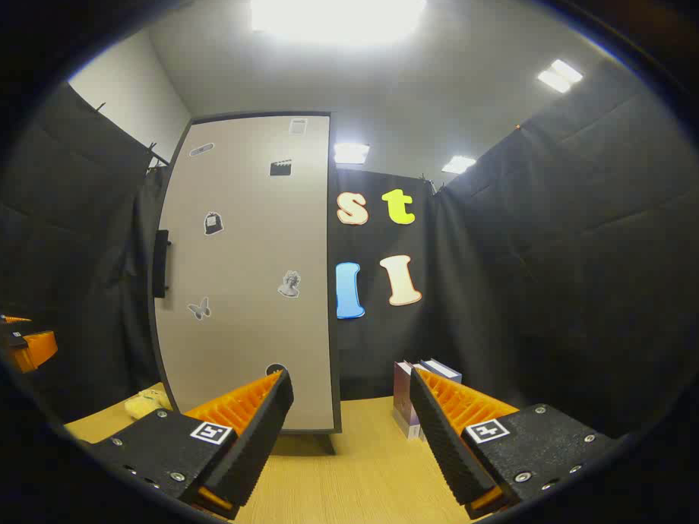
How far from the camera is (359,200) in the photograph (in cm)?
120.4

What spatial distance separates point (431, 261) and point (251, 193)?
94.6 cm

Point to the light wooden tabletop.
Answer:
(349, 478)

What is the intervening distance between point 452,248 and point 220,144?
39.71 inches

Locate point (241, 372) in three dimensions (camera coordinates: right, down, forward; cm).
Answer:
(-20.7, 23.9, 38.6)

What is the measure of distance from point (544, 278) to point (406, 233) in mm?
723

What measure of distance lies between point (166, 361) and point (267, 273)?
1.081 ft

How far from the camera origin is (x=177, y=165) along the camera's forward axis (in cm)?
42.1

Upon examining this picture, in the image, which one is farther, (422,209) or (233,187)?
(422,209)

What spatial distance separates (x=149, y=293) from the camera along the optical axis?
371 mm

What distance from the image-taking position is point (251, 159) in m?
0.44

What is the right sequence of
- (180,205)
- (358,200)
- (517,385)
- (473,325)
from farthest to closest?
(358,200)
(473,325)
(517,385)
(180,205)

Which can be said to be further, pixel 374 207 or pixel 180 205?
pixel 374 207

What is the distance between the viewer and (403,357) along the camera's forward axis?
1.04 metres

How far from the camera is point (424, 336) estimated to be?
1.07 meters

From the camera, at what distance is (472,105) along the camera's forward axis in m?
1.66

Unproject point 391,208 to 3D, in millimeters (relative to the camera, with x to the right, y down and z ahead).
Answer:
(218, -314, 1215)

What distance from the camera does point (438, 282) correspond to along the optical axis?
1089 millimetres
